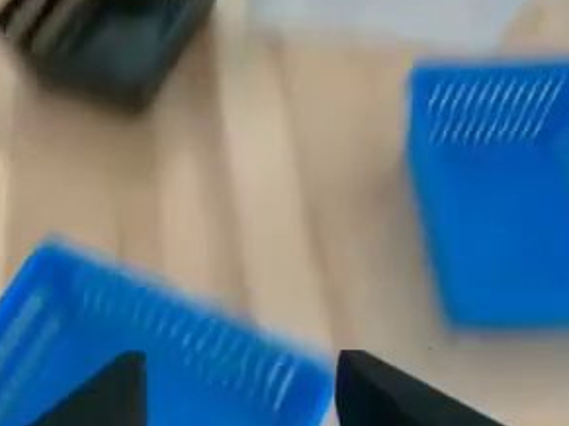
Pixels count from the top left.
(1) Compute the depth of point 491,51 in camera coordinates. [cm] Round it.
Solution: 48 cm
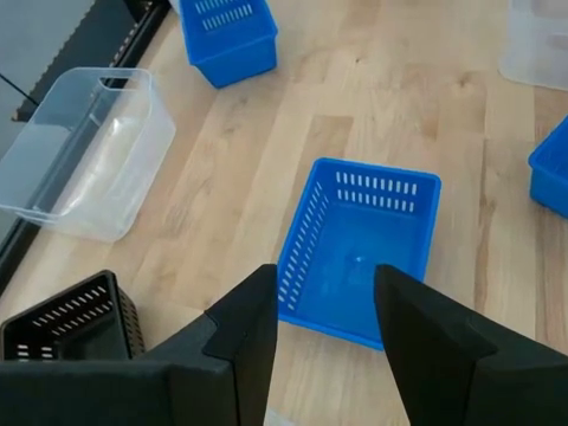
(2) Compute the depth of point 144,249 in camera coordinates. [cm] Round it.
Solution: 42 cm
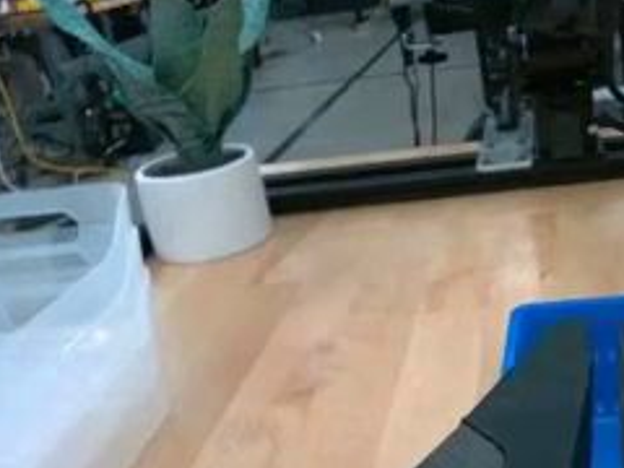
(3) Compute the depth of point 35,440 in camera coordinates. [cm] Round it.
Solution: 38 cm
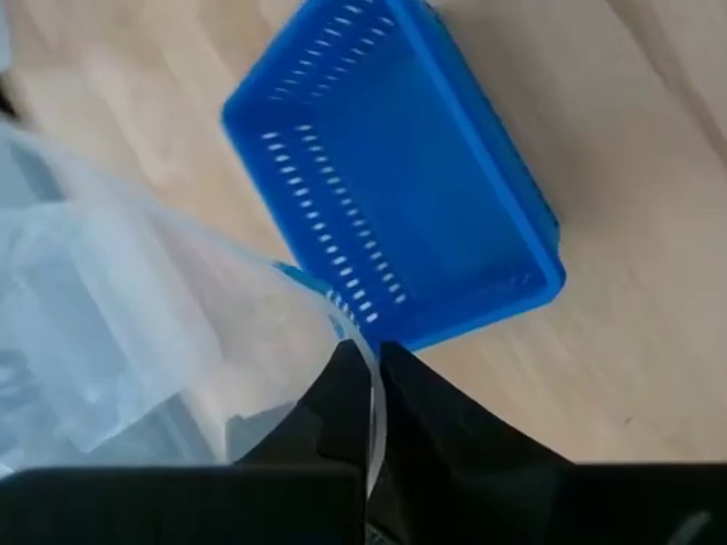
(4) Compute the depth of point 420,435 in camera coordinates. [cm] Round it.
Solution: 7 cm
